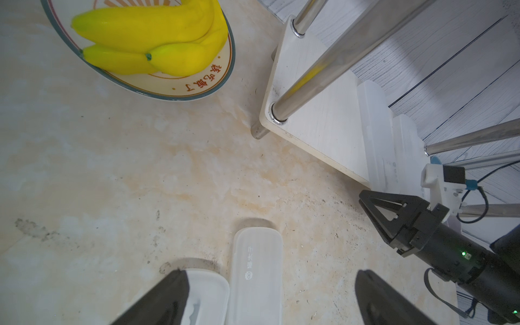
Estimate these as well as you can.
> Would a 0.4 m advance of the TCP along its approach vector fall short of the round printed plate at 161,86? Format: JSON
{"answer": false}
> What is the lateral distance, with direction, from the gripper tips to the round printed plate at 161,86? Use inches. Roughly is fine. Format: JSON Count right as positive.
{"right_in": -5}
